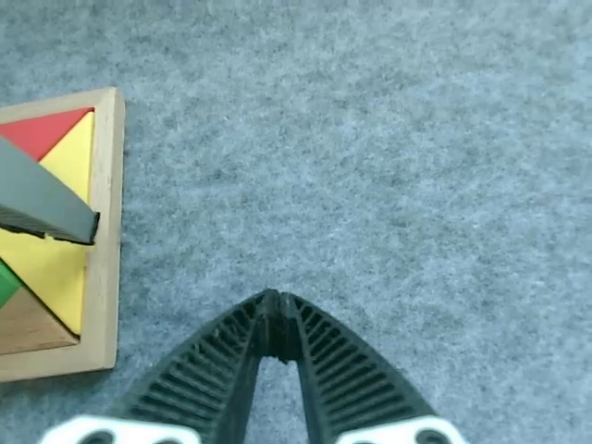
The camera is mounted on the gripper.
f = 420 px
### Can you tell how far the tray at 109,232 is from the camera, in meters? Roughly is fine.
about 0.16 m

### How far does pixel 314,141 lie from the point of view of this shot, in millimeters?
about 174 mm

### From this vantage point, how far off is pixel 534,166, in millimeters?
about 158 mm

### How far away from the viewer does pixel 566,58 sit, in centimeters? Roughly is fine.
about 17 cm

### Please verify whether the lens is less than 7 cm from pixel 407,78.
no

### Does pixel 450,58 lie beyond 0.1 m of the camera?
yes

